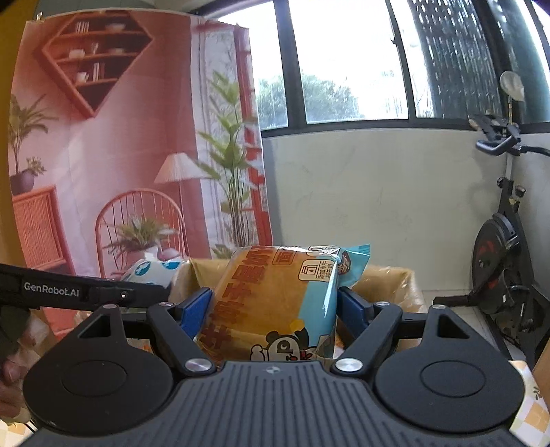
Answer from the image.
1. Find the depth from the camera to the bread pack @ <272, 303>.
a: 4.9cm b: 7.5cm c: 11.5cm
c
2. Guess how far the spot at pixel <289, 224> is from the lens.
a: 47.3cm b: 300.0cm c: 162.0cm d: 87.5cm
c
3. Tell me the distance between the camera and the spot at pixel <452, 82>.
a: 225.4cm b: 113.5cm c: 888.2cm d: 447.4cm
b
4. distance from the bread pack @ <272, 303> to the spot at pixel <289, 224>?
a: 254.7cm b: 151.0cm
b
